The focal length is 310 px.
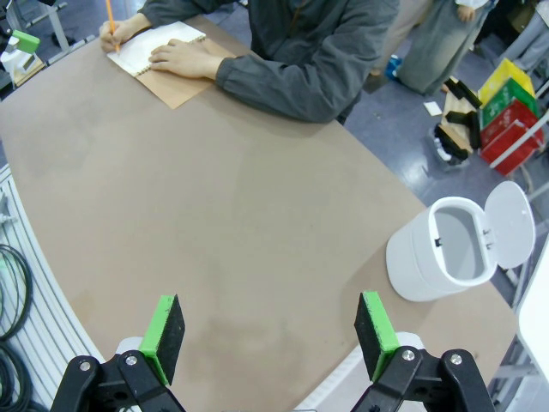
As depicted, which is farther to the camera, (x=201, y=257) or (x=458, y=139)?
(x=458, y=139)

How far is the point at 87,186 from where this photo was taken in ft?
1.58

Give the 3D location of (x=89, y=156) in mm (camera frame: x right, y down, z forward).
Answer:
(-344, -106, 503)

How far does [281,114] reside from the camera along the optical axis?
0.59 meters

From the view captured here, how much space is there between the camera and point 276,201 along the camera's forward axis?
1.692 ft

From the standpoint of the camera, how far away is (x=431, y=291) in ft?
1.32

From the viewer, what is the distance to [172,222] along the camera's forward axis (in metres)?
0.48

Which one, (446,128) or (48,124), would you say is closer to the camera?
(48,124)

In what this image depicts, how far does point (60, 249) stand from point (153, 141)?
25.5 centimetres

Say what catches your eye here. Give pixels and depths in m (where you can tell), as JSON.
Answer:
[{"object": "white bin", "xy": [446, 252]}, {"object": "spiral notebook", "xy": [159, 44], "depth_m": 0.632}]

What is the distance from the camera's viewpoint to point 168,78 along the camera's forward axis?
593mm

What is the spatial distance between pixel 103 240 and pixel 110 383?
0.43 m

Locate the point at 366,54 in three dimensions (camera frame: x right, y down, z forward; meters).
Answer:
(0.171, -0.295, 0.509)

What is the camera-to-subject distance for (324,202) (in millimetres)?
527

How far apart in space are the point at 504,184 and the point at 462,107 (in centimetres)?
218.0

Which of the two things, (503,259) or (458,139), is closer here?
(503,259)

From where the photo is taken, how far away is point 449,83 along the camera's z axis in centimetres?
207.4

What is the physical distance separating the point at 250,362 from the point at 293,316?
95 millimetres
